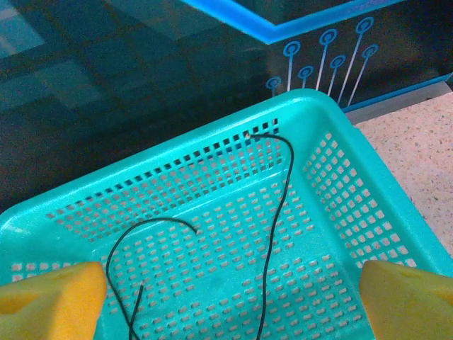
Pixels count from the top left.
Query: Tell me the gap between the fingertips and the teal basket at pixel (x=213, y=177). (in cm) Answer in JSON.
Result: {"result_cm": 22.4}
